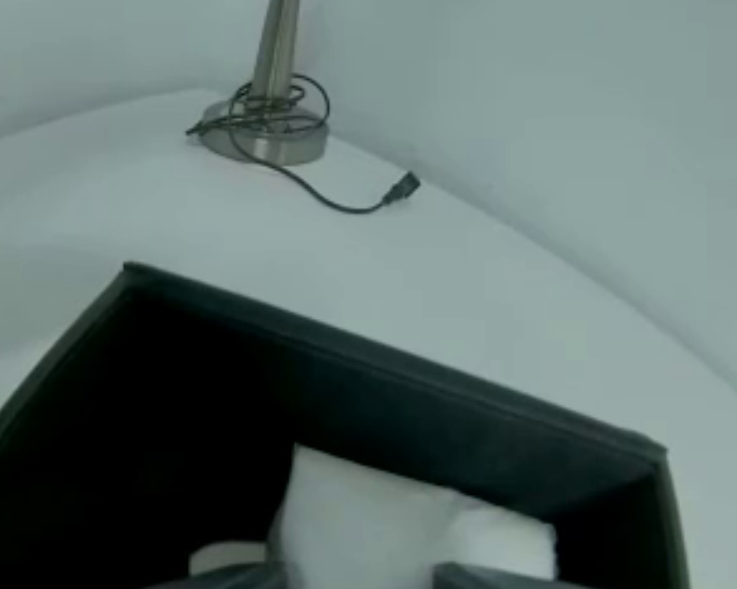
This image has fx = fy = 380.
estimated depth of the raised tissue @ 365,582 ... 3.7 in.
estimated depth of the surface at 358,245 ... 13.2 in.
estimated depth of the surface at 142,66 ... 20.1 in.
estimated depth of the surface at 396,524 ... 4.2 in.
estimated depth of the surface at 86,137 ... 15.5 in.
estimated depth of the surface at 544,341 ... 11.9 in.
